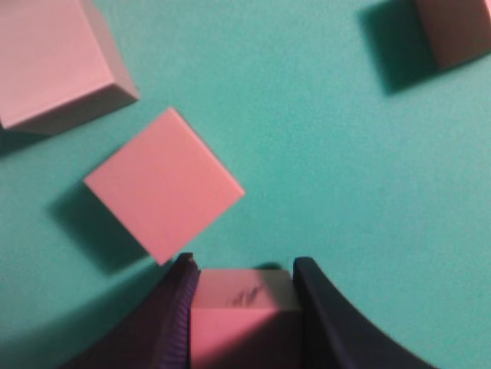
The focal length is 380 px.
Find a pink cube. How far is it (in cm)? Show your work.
Position in the image: (246, 311)
Edge pixels: (190, 319), (301, 319)
Span in pixels = 301 − 190 = 111 px
True span ≈ 2.8 cm
Distance from the camera = focal length × true span ÷ span in pixels = 380 × 2.8 ÷ 111 = 9.6 cm
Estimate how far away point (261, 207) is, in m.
0.131
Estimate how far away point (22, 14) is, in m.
0.096
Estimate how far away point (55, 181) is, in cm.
12.6
